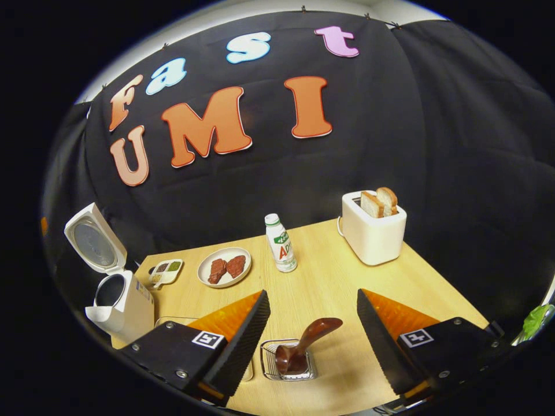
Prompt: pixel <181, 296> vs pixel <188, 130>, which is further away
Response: pixel <188, 130>

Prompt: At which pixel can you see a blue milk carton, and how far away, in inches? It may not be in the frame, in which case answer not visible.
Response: not visible

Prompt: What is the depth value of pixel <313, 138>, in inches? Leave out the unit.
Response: 26.7

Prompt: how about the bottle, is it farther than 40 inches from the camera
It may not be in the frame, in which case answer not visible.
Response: no

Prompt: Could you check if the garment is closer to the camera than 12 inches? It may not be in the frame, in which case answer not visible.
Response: not visible

